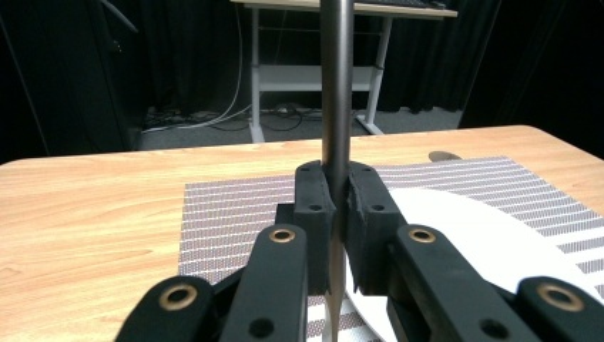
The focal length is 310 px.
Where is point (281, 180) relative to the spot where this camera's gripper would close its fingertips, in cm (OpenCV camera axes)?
(-3.5, 0.3, 25.1)

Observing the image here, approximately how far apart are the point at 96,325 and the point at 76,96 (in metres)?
1.216

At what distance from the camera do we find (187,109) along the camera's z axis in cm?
191.0

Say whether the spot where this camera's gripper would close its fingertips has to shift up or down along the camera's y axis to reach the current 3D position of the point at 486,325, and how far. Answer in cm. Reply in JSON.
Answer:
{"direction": "down", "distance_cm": 1.7}

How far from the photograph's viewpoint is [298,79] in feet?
5.708

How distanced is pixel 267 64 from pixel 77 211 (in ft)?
5.574

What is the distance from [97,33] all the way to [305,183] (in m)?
1.322

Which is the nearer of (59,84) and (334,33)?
(334,33)

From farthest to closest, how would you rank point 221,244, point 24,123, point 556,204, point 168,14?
point 168,14
point 24,123
point 556,204
point 221,244

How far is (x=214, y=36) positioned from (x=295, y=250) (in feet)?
6.244

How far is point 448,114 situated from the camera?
231.1 cm

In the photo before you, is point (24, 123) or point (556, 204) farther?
point (24, 123)

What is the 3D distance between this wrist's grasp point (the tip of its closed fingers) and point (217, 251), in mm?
187

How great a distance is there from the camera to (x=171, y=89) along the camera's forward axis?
6.119ft

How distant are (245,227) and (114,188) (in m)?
0.155

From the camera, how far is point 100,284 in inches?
9.19

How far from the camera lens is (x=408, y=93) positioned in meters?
2.282

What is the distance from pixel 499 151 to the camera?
468 millimetres

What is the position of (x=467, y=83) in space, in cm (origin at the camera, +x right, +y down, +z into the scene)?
(122.1, -65.2, 227.2)

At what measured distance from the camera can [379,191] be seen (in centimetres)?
8.8

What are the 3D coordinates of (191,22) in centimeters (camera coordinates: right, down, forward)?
(-60.4, -81.4, 167.5)

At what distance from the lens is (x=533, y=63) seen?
118.2 cm

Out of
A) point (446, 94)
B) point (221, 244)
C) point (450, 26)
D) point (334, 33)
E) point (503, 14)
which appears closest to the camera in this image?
point (334, 33)

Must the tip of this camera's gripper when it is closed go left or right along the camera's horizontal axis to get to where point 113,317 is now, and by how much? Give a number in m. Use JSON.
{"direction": "left", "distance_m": 0.141}

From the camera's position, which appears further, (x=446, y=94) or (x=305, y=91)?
(x=446, y=94)

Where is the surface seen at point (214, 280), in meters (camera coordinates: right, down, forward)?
(-0.069, 0.085, 0.243)

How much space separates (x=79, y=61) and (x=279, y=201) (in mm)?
1155
